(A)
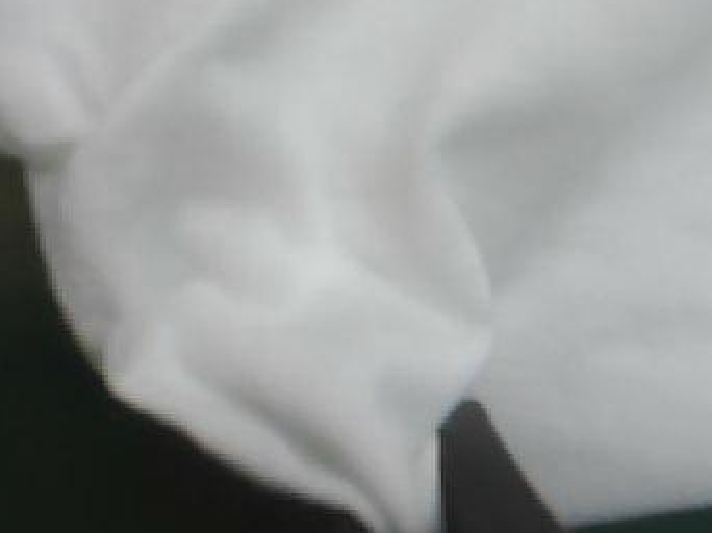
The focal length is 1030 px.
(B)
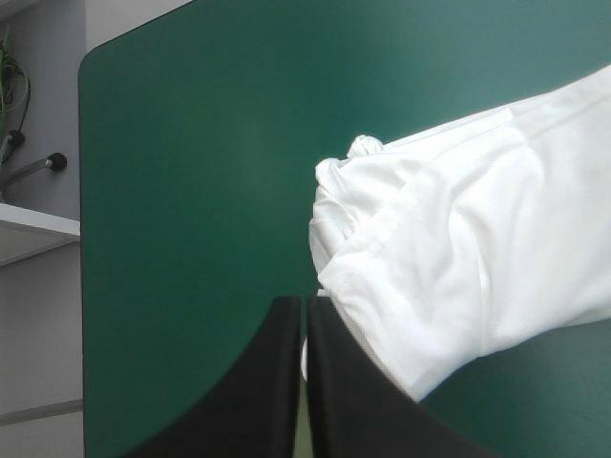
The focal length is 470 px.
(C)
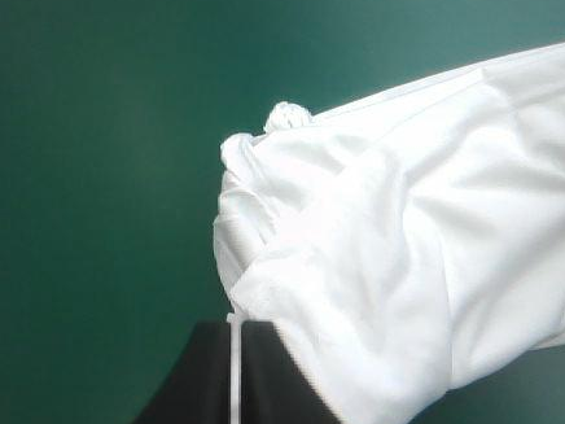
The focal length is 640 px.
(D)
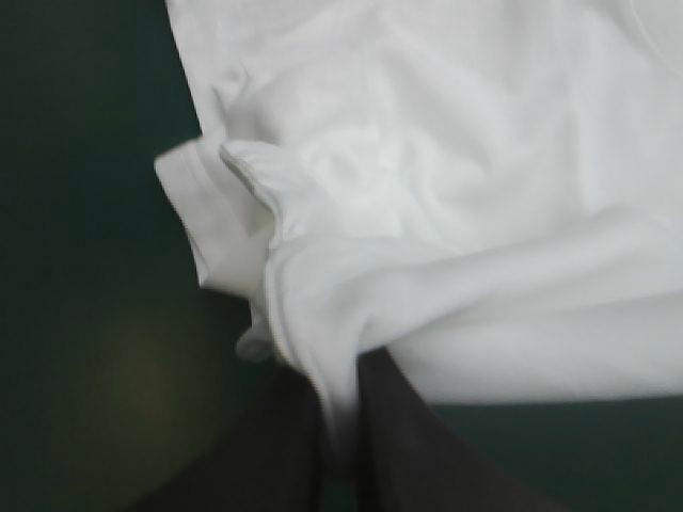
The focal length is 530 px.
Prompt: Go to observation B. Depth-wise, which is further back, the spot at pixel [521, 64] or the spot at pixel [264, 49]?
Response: spot at pixel [264, 49]

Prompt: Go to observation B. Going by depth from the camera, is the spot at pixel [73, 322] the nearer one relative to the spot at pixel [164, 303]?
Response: no

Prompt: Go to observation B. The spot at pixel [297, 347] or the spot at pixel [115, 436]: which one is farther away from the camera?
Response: spot at pixel [115, 436]

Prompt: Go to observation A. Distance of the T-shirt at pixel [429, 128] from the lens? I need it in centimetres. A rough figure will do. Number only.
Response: 12

